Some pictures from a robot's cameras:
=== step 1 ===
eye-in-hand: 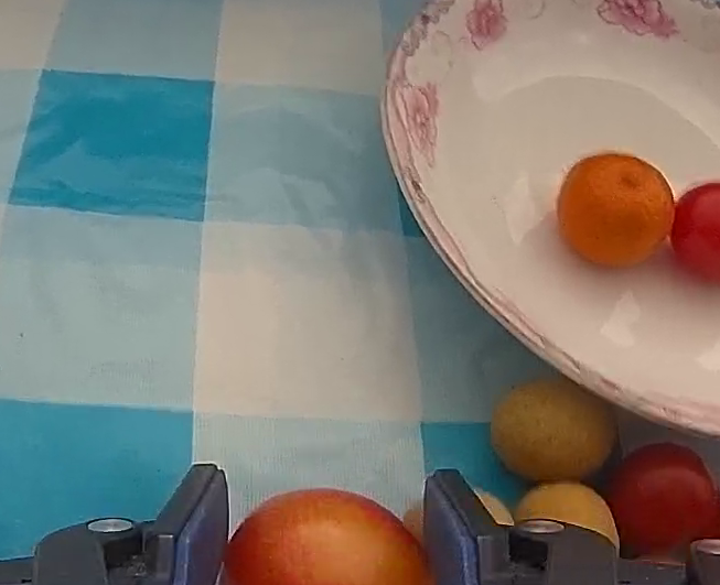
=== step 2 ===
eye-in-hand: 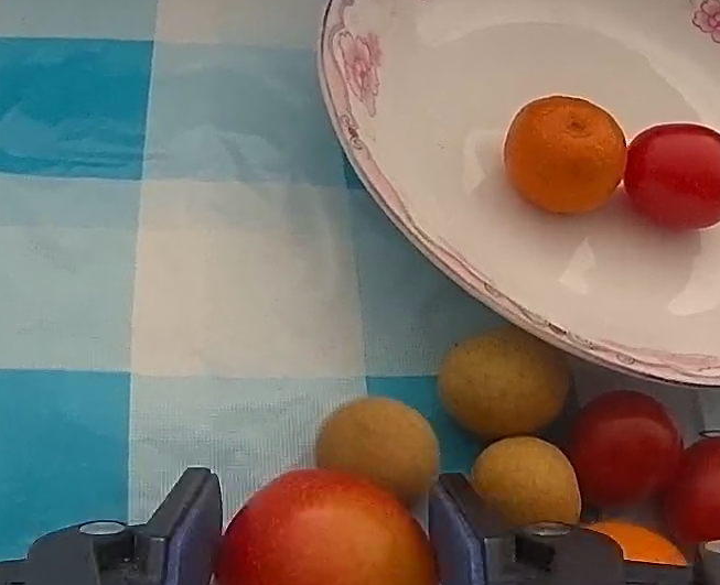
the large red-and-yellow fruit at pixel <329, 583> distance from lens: 12.2 centimeters
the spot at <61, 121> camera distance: 22.1 centimeters
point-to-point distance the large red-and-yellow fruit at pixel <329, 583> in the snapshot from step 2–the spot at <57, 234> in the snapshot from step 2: 12.4 centimeters
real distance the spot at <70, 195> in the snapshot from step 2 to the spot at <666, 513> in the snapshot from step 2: 17.3 centimeters
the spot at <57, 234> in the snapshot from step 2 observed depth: 20.2 centimeters
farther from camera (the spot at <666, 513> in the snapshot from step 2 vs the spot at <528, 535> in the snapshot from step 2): the spot at <666, 513> in the snapshot from step 2
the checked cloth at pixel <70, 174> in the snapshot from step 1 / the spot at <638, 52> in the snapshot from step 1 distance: 20.2 centimeters
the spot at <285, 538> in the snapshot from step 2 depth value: 12.6 centimeters
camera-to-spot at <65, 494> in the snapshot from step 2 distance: 16.9 centimeters
